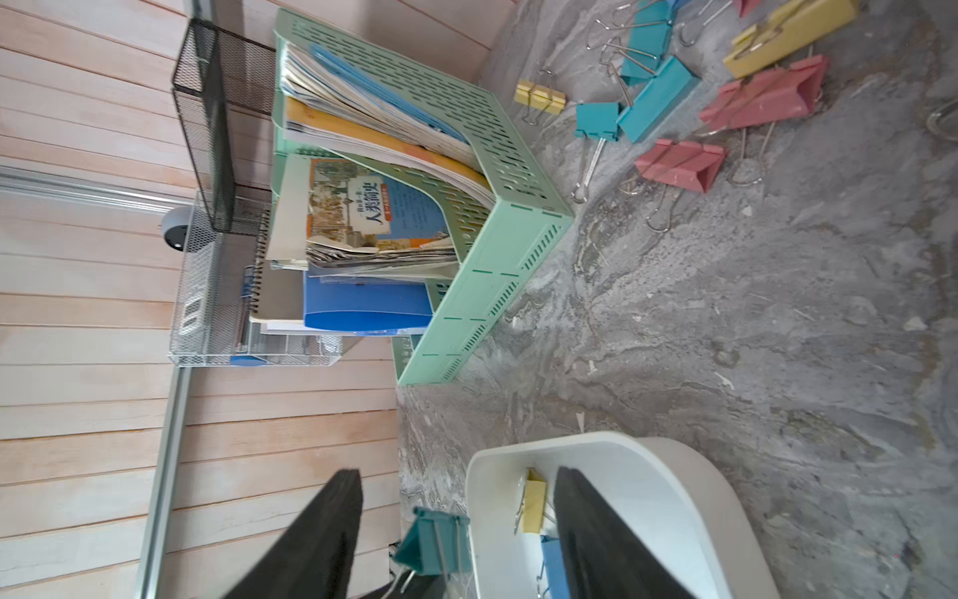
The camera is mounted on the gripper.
If a scanner read this picture from top to bottom, which of the pink clip @ [686, 163] or the yellow clip @ [806, 19] would get scanned last?
a. the yellow clip
b. the pink clip
b
With pixel rows counted downward from the top edge, which has the larger row number, the yellow clip @ [806, 19] or the pink clip @ [686, 163]?
a. the pink clip
b. the yellow clip
a
